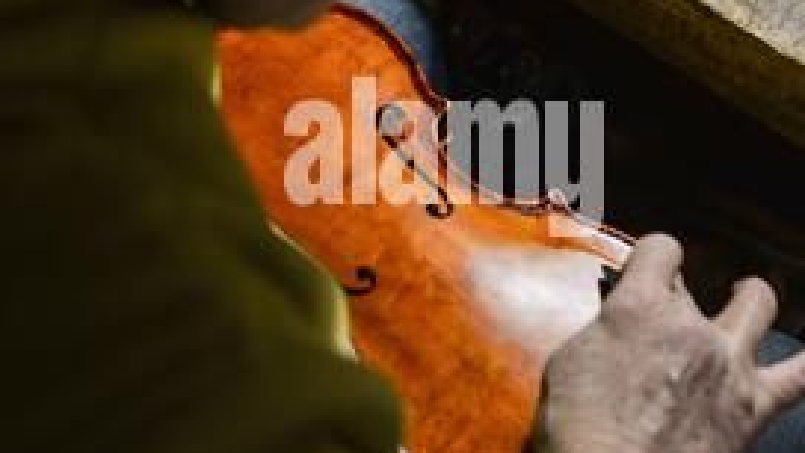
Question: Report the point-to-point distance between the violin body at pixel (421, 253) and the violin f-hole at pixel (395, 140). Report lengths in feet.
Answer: The violin body at pixel (421, 253) and the violin f-hole at pixel (395, 140) sit about 0.3 ft from each other.

